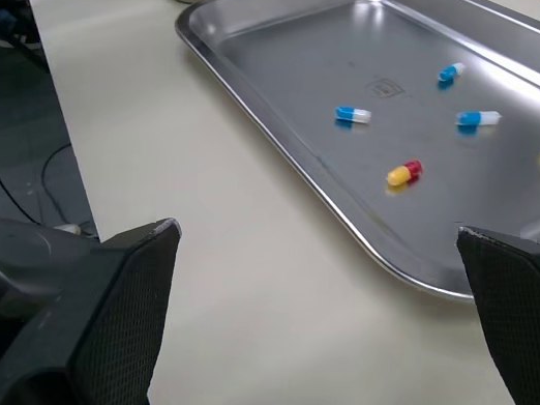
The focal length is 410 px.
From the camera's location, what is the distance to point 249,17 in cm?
33.3

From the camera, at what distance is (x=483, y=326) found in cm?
8.7

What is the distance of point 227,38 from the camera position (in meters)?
0.322

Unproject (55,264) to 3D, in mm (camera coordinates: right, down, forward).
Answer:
(-191, 55, 366)

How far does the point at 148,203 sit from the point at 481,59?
248 mm

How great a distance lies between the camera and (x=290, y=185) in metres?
0.211

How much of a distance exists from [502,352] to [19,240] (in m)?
0.387

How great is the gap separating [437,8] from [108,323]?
354 mm

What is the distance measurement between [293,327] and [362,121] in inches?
5.44

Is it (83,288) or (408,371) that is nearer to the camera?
(83,288)

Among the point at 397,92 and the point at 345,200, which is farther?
the point at 397,92

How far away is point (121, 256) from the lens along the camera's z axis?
2.91 inches

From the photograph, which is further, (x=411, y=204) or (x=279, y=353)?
(x=411, y=204)

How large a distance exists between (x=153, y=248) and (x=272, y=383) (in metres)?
0.085

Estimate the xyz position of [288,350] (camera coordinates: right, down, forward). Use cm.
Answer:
(0.7, 5.6, 15.2)

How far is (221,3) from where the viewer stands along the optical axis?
32.5 cm

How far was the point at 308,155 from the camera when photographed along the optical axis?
0.652ft

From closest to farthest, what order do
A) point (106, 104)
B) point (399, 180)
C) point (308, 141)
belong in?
point (399, 180), point (308, 141), point (106, 104)

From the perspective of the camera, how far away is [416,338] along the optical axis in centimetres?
14.9

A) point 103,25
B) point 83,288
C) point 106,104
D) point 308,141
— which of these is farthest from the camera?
point 103,25

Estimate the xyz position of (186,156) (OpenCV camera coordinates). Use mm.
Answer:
(-47, -26, 233)

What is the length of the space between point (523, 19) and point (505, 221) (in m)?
0.178

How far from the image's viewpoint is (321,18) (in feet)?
1.111
